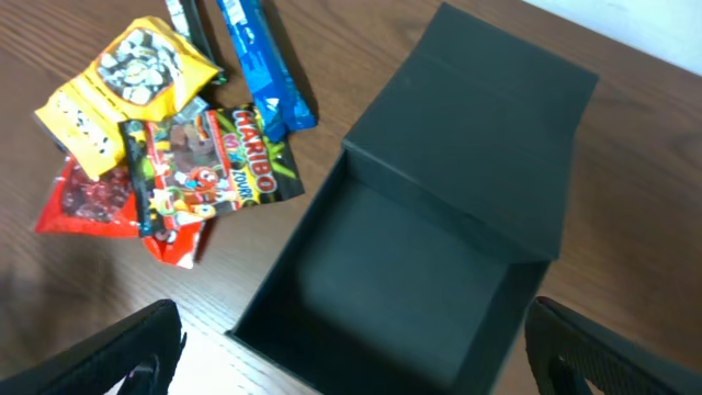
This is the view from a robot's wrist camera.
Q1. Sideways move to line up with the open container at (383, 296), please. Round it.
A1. My estimate is 3 centimetres right.

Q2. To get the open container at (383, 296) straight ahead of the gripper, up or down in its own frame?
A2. You'd move down.

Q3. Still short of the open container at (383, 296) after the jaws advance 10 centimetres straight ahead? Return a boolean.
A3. True

